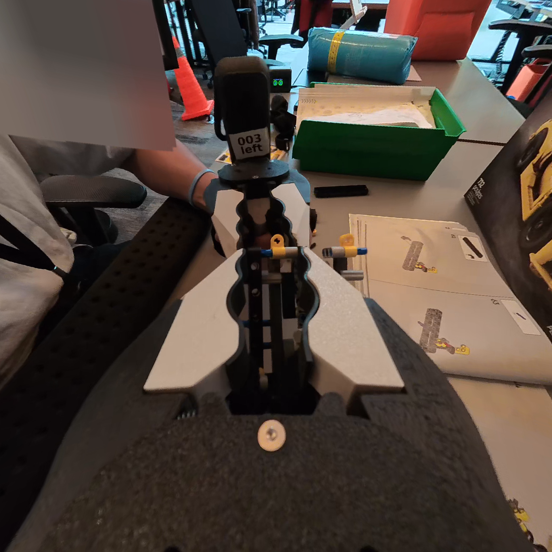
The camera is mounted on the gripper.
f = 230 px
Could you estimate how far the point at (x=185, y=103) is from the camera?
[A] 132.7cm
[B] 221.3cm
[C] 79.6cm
B
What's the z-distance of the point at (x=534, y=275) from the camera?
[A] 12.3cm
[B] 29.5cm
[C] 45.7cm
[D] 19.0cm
B
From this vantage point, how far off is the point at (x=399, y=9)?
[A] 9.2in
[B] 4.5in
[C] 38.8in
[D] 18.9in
C
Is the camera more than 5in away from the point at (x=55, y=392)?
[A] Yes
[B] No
A
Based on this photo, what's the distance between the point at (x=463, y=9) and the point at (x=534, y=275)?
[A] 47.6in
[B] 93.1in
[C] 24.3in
A
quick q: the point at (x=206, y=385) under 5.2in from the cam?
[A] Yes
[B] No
A
